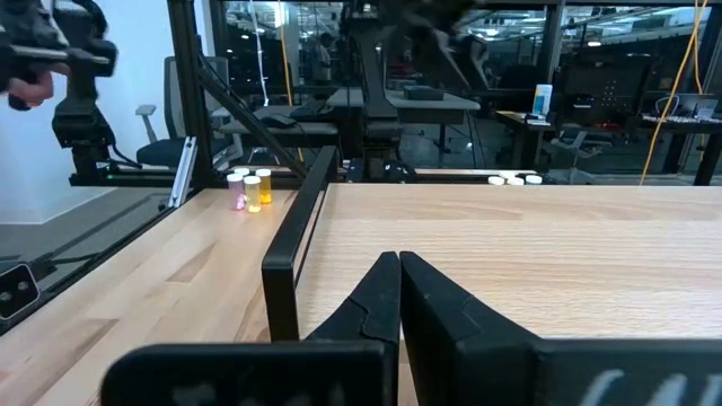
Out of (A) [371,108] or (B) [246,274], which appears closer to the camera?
(B) [246,274]

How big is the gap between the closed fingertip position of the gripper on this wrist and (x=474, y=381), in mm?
59

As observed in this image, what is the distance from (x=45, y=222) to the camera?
265.4 cm

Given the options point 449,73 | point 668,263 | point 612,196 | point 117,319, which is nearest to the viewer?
point 668,263

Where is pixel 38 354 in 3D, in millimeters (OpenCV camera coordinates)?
(-293, 135, 322)

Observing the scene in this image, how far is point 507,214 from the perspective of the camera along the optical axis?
0.255 metres

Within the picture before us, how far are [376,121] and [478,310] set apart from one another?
2.182ft

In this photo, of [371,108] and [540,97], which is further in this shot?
[540,97]

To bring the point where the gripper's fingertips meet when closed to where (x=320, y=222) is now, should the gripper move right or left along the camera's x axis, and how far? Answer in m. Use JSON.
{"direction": "left", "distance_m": 0.041}

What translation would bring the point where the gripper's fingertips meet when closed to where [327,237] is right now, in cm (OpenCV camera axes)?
(-3.5, 0.2, 11.0)

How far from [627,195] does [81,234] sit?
3.120 metres

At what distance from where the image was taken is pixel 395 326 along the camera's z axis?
63 mm

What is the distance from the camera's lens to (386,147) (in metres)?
0.742

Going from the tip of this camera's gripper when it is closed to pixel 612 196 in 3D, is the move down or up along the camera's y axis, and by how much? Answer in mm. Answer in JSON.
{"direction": "up", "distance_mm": 23}

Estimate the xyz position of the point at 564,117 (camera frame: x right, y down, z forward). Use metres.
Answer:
(1.233, -0.535, 2.284)

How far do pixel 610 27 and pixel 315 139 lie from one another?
11.869 feet

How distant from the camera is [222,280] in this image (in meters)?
0.440

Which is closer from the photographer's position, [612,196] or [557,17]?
[612,196]

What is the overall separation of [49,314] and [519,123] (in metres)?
2.619

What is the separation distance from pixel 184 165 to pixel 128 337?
432mm

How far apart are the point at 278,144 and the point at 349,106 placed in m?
0.391

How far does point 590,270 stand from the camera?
0.187 meters

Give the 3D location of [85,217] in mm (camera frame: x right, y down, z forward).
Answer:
(-2161, 108, 2757)

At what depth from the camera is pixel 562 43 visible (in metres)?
3.440

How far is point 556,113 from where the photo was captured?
7.637 ft

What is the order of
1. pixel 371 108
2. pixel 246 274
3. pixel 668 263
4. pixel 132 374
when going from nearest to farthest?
pixel 132 374 < pixel 668 263 < pixel 246 274 < pixel 371 108

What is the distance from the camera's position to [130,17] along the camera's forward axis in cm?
275.0
